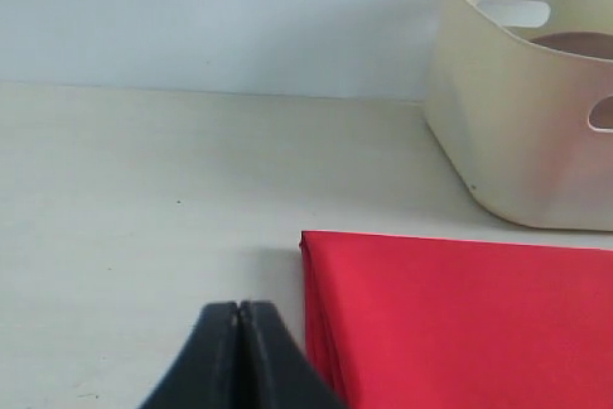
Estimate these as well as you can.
To be in line with the cream bin at (540,121), the fingertips should slide 21 cm right.
Moving straight along its axis, the tool tip reaches the level of the cream bin at (540,121) after 32 cm.
